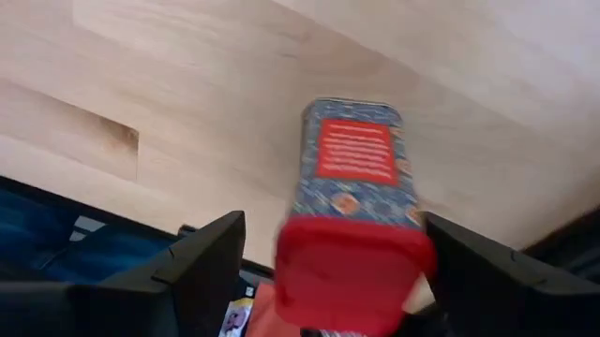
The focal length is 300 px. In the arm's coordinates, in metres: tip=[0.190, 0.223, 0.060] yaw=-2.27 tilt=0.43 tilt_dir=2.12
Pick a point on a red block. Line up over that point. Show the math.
Red block: pixel (354, 267)
Where the gripper would land: (330, 221)
Gap right in the picture ≈ 0.009 m
Gap up in the picture ≈ 0.003 m
Picture right, in the arm's axes = (cos(yaw), sin(yaw)) = (cos(-2.27), sin(-2.27)) = (-0.644, -0.765)
Picture up, in the arm's axes = (-sin(yaw), cos(yaw)) = (0.765, -0.644)
Move = gap right × picture right + gap up × picture up = 0.009 × (-0.644, -0.765) + 0.003 × (0.765, -0.644) = (-0.004, -0.009) m
Target = tip + move = (0.190, 0.223) + (-0.004, -0.009) = (0.186, 0.214) m
Distance to move = √((-0.004)² + (-0.009)²) = 0.010 m
Already lined up (within 0.02 m)? 0.010 < 0.02, so yes
